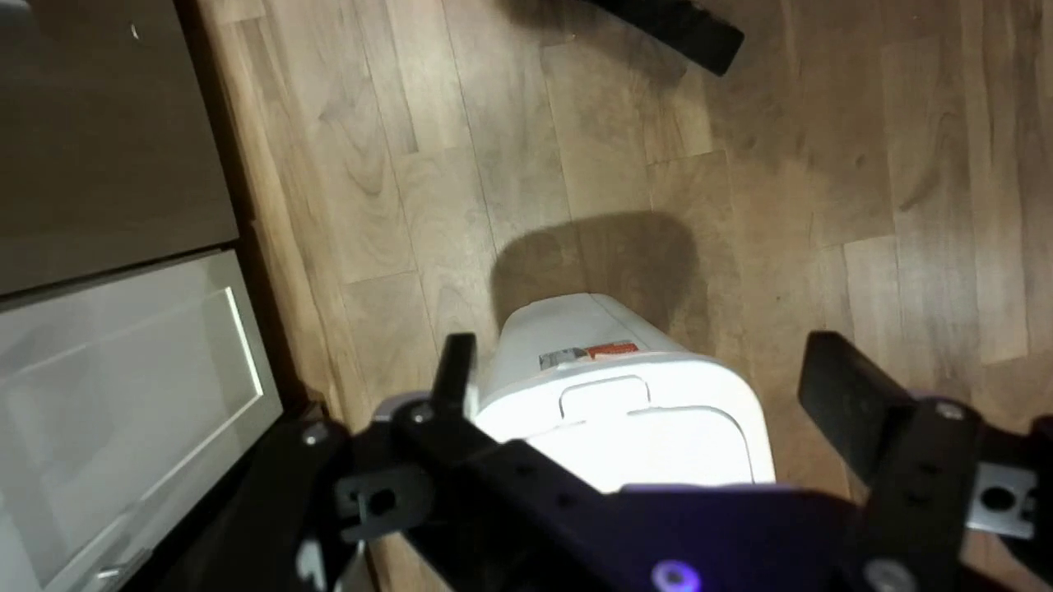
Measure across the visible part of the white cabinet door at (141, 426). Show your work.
Physical size: about 34.0 cm
Edge pixels: (141, 272), (141, 561)
Size in pixels = 561 - 272 = 289 px
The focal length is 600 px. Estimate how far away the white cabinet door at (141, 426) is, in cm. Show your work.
Distance = focal length * physical size / size in pixels = 600 * 34.0 / 289 = 70.6 cm
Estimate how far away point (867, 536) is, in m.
0.075
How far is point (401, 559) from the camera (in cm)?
125.0
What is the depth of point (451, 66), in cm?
109.3
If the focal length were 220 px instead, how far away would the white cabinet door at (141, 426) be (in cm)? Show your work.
Distance = focal length * physical size / size in pixels = 220 * 34.0 / 289 = 25.9 cm
